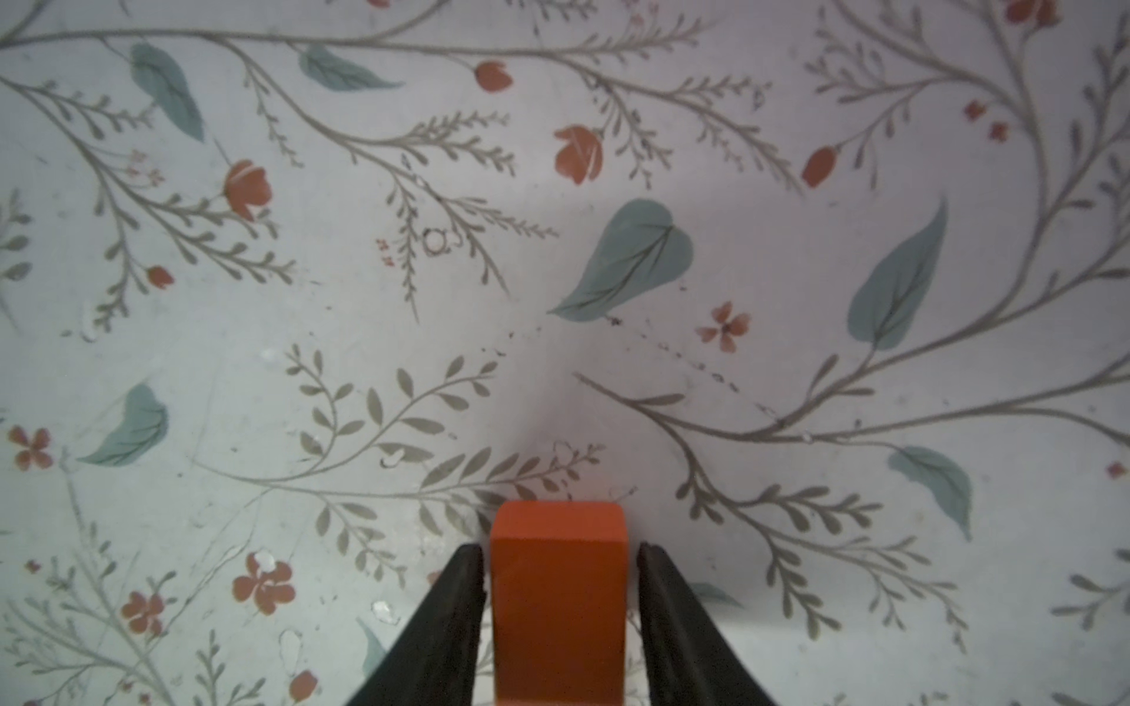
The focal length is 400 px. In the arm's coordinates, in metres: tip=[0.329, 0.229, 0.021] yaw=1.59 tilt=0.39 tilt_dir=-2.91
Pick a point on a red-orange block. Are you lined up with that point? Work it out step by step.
Red-orange block: pixel (559, 599)
Where the gripper would land: (557, 568)
Offset right in the picture: about 0.001 m
Offset up in the picture: about 0.000 m
Picture right, in the arm's axes = (cos(yaw), sin(yaw)) = (cos(1.59), sin(1.59)) = (-0.019, 1.000)
Picture up, in the arm's axes = (-sin(yaw), cos(yaw)) = (-1.000, -0.019)
Move = offset right * picture right + offset up * picture up = 0.001 * (-0.019, 1.000) + 0.000 * (-1.000, -0.019) = (0.000, 0.001) m
Goal = tip + move = (0.329, 0.229) + (0.000, 0.001) = (0.329, 0.230) m
Distance to move = sqrt(0.000^2 + 0.001^2) = 0.001 m
Lined up (within 0.02 m)? 0.001 < 0.02, so yes
